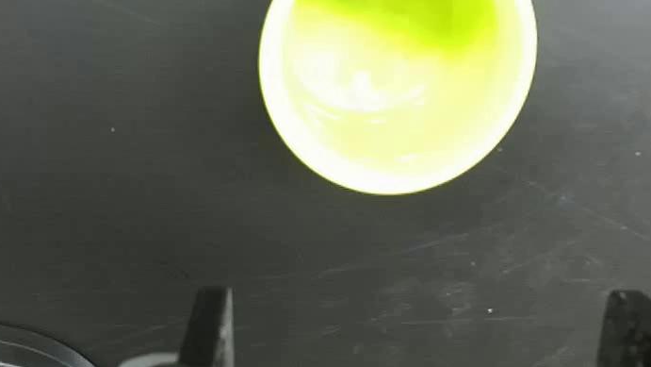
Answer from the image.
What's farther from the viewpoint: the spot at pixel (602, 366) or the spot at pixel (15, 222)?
The spot at pixel (15, 222), by depth.
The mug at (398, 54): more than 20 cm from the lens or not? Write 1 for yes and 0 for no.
1
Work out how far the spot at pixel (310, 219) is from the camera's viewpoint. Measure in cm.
The depth is 34.1 cm.
